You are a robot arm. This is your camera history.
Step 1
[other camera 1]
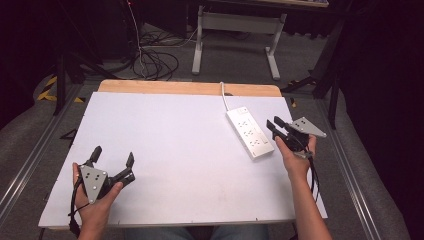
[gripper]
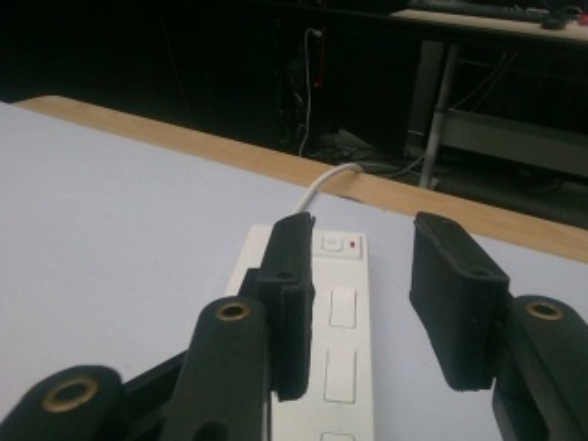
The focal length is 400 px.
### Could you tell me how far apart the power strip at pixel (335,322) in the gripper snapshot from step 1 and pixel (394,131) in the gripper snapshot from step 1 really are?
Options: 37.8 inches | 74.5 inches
74.5 inches

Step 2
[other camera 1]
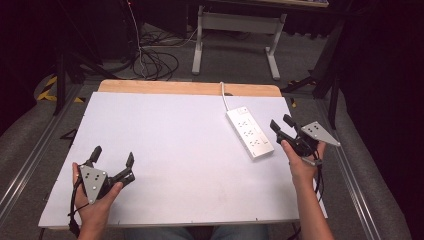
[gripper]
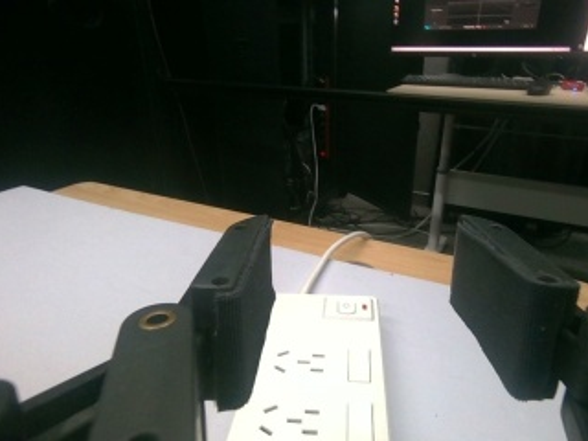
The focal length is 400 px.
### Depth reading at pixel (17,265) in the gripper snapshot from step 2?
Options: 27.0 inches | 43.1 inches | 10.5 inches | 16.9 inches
16.9 inches

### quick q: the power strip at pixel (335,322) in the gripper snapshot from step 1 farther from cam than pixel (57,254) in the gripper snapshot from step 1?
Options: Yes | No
No

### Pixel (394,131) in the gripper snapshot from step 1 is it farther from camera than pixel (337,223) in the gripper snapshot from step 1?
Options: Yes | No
Yes

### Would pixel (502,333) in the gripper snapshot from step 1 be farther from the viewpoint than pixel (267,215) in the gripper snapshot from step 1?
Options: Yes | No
No

